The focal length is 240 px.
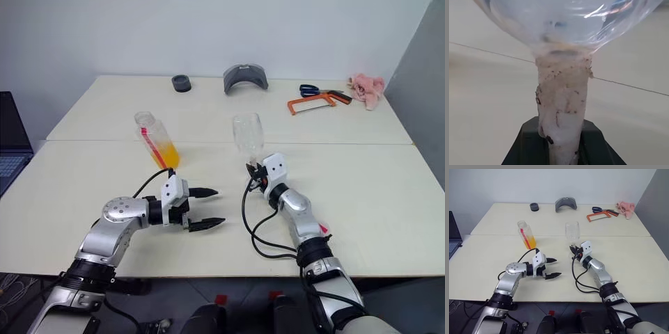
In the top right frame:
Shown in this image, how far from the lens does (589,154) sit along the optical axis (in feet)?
0.220

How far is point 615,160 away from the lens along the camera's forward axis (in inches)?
2.67

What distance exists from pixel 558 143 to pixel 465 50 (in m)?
0.279

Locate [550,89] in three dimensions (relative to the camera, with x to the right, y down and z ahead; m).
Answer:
(-0.003, 0.002, 0.070)

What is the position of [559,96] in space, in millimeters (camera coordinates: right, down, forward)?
(0, 4, 70)

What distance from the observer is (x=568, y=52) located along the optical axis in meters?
0.072

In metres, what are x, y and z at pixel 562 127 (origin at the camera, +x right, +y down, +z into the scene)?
(0.001, 0.013, 0.069)

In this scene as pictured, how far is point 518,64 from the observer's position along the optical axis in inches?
10.49

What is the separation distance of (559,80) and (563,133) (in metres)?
0.015

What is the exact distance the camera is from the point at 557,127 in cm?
6.9

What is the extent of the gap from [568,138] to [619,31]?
0.165ft

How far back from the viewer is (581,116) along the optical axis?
7.3 cm

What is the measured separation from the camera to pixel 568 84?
0.232 ft

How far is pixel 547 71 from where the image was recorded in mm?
70

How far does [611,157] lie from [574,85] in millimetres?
23

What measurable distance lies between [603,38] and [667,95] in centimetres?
13.7
